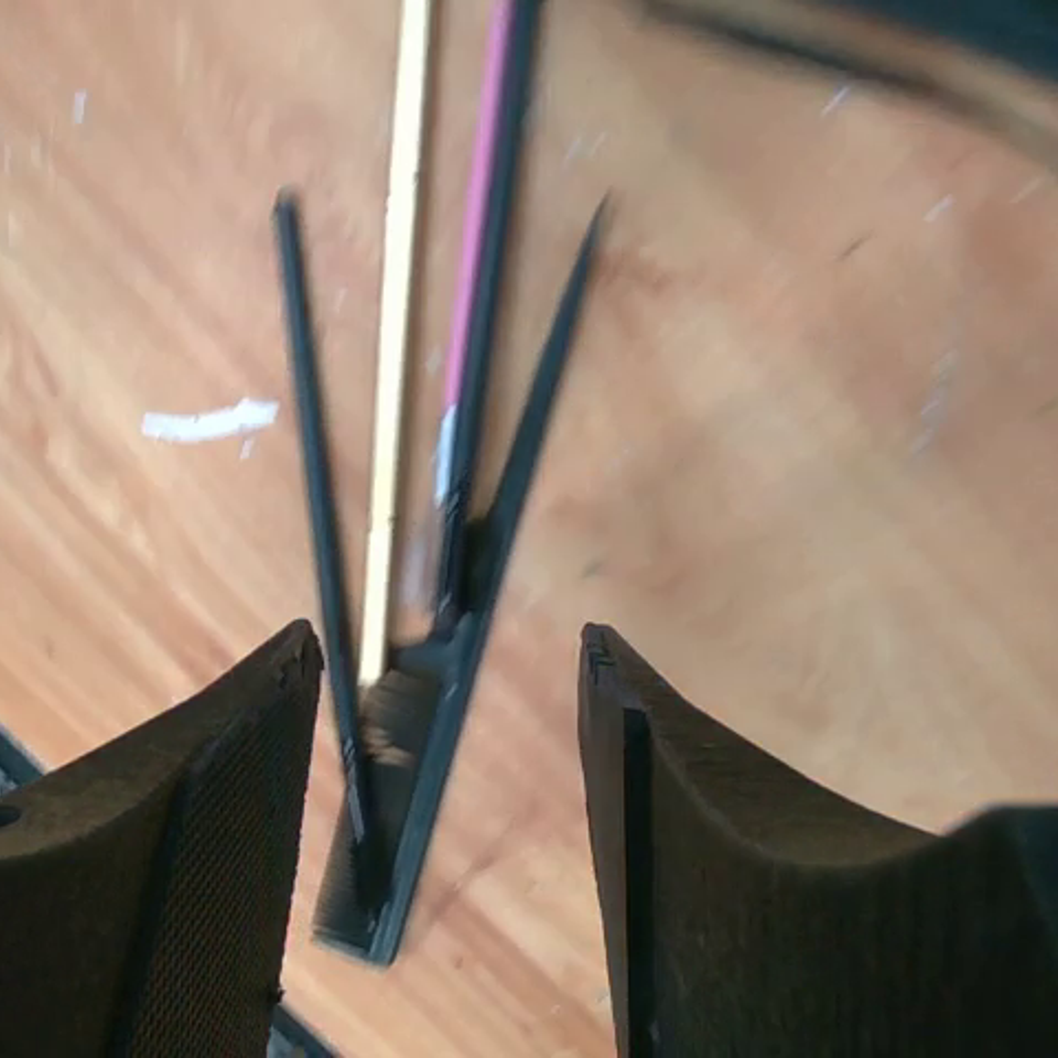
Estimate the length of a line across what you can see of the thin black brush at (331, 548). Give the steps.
True size ~ 18.4 cm
Edges: (289, 191), (375, 914)
Size in the image = sqrt((375 - 289)**2 + (914 - 191)**2) = 728 px
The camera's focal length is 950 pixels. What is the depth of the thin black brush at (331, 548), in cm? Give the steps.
Depth = focal length * true size / size in the image = 950 * 18.4 / 728 = 24.0 cm
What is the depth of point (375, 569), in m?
0.224
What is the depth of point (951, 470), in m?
0.200
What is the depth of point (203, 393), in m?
0.221
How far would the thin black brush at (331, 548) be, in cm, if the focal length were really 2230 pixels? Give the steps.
Depth = focal length * true size / size in the image = 2230 * 18.4 / 728 = 56.4 cm
